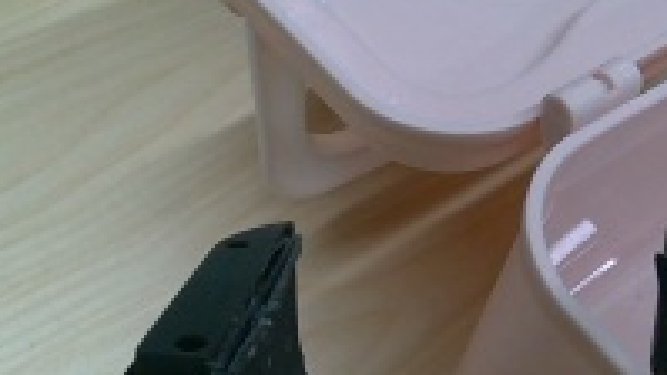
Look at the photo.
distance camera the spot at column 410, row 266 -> 26.0 cm
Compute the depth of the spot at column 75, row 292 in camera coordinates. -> 25.1 cm
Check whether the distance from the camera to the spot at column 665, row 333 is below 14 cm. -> Yep
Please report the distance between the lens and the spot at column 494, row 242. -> 26.7 cm
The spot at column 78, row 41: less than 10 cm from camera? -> Nope
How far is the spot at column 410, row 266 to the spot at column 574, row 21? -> 10.8 cm
